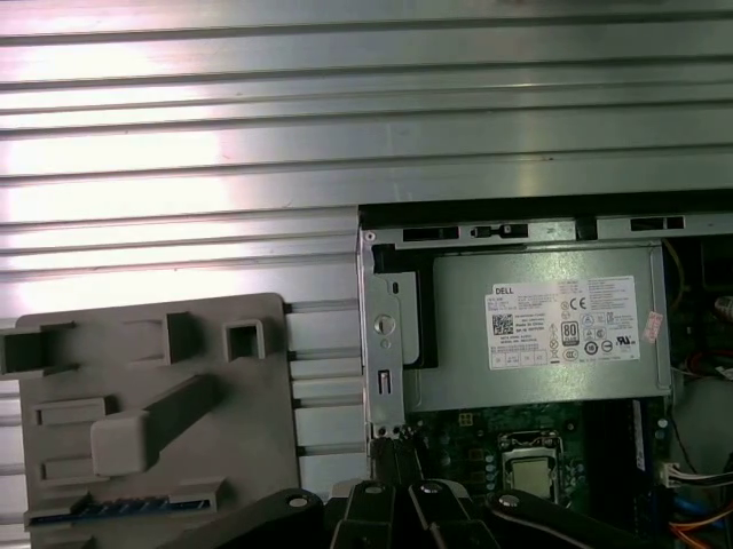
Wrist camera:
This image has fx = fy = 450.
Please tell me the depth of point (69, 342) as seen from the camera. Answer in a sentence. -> Point (69, 342) is at a depth of 36.8cm.
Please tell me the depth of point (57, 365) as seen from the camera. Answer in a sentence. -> Point (57, 365) is at a depth of 36.6cm.
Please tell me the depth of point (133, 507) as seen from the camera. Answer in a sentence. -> Point (133, 507) is at a depth of 35.0cm.
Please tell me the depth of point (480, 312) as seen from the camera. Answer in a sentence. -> Point (480, 312) is at a depth of 22.5cm.
